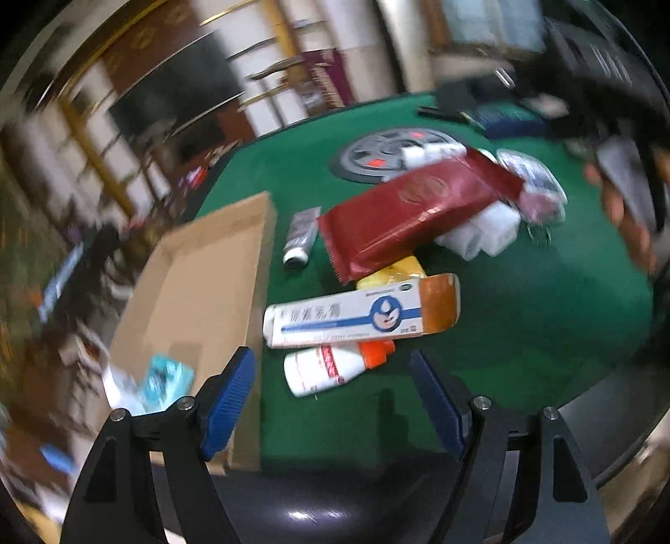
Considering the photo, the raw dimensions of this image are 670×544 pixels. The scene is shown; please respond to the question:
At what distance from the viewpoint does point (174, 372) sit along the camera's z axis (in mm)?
185

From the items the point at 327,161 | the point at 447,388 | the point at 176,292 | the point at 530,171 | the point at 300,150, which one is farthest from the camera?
the point at 300,150

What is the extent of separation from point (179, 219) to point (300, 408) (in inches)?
20.16

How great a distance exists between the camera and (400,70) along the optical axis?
142.2 centimetres

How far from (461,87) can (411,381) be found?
0.170 meters

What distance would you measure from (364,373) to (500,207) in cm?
18.6

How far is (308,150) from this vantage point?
18.91 inches

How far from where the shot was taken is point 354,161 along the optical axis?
37.9cm

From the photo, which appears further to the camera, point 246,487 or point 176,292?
point 176,292

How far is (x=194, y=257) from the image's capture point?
1.125 feet

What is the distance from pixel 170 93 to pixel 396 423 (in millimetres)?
2578

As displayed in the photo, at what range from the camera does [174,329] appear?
254 millimetres

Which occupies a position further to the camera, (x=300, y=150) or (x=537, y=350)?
(x=300, y=150)

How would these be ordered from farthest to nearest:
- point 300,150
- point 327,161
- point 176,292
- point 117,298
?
point 117,298 > point 300,150 > point 327,161 > point 176,292

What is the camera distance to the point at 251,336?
0.186 metres

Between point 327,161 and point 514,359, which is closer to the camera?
point 514,359

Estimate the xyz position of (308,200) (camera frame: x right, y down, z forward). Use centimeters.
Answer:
(-3.5, -11.1, 34.1)

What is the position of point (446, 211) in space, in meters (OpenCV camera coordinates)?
(0.082, -0.050, 0.169)

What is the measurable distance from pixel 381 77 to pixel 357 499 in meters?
2.669

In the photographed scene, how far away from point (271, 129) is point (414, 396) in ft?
8.114

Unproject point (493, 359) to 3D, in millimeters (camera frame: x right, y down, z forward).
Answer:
(107, 52, 142)

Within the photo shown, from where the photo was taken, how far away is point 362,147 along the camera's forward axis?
16.19 inches

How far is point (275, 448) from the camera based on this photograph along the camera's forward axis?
14.7cm
